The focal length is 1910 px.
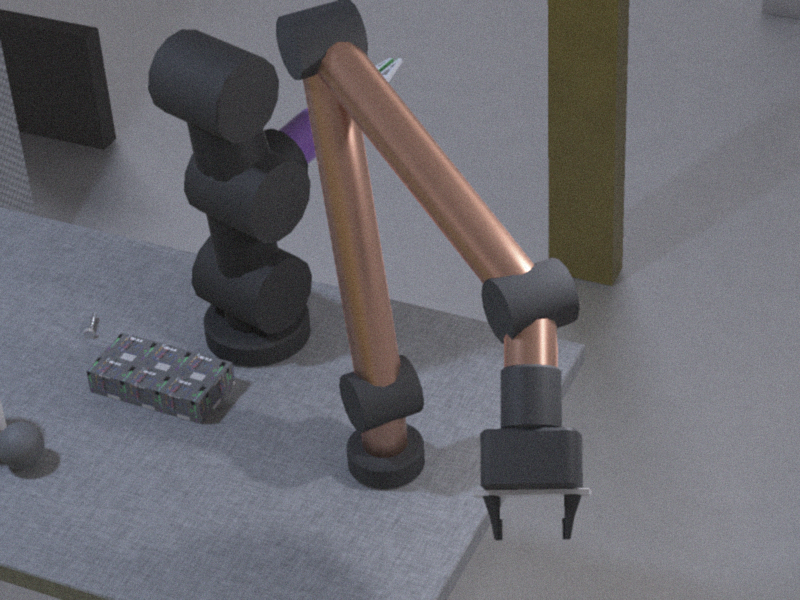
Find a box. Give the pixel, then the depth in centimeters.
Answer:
(161,377), 238.1 centimeters

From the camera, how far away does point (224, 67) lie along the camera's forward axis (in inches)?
85.96

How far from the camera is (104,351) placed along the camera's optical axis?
242.8cm

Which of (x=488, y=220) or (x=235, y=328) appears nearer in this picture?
(x=488, y=220)

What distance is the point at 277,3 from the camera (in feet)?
15.703

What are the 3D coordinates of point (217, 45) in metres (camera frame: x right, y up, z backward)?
(-0.212, 0.296, -2.218)

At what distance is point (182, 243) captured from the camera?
3.978 meters

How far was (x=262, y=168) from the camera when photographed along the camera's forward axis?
226.1 cm

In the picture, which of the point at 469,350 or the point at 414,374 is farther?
the point at 469,350

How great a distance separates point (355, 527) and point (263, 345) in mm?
326

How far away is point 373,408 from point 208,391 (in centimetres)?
27.2

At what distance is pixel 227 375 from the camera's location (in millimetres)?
2394

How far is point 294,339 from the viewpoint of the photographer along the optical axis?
2.443 metres

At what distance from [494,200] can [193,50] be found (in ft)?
6.188

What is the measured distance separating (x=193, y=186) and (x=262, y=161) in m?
0.098

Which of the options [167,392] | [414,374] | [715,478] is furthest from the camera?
[715,478]

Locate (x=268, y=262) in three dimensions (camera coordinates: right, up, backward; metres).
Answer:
(-0.164, 0.047, -2.383)

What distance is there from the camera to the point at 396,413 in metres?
2.198
